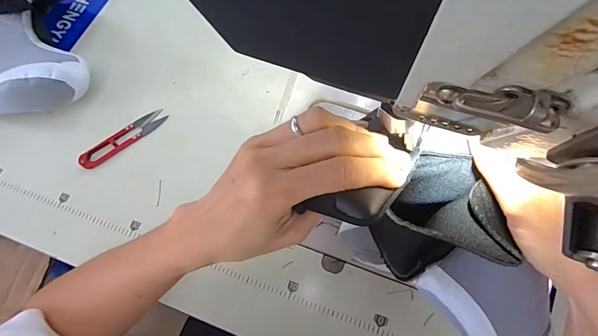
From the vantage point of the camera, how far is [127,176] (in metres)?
0.448

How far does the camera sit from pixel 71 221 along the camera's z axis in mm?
425

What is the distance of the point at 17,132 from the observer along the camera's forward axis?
18.46 inches

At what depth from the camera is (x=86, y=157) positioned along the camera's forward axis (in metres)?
0.442

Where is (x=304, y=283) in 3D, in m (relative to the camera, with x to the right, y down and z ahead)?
(0.007, 0.128, 0.395)

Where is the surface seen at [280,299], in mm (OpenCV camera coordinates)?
(-20, 143, 386)

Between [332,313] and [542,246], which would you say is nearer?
[542,246]

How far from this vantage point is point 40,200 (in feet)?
1.396

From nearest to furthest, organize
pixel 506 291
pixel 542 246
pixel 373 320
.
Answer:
1. pixel 542 246
2. pixel 506 291
3. pixel 373 320

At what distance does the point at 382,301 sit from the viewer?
1.255 feet

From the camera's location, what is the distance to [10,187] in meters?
0.434

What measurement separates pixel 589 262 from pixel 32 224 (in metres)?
0.507

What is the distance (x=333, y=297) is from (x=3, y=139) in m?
0.467

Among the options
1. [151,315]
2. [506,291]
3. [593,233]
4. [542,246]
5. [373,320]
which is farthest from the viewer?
[151,315]

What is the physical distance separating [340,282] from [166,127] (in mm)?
294

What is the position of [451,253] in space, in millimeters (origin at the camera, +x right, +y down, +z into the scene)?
(101, 57, 234)

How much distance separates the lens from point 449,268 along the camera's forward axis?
0.235 meters

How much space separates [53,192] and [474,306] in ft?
1.532

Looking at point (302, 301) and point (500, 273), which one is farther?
point (302, 301)

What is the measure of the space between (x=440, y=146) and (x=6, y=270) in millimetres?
651

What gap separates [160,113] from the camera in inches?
18.52

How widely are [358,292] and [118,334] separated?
236 mm

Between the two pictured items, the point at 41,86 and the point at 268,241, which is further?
the point at 41,86
